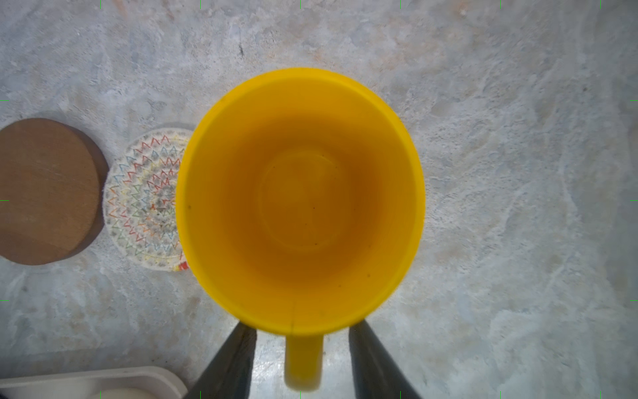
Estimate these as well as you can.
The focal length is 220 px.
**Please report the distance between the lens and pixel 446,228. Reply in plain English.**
Pixel 446,228 appears at a camera distance of 6.7 inches.

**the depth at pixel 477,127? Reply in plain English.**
The distance between the lens and pixel 477,127 is 6.8 inches.

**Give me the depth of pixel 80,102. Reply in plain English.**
Pixel 80,102 has a depth from the camera of 7.4 inches.

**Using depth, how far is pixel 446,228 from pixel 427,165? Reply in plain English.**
The estimated distance from pixel 427,165 to pixel 446,228 is 1.9 inches.

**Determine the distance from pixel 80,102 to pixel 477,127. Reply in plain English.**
The distance separating pixel 80,102 and pixel 477,127 is roughly 12.7 inches.

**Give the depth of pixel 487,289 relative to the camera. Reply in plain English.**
The camera sees pixel 487,289 at a depth of 6.7 inches.

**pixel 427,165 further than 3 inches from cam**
yes

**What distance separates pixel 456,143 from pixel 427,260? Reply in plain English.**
The direct distance between pixel 456,143 and pixel 427,260 works out to 3.4 inches.

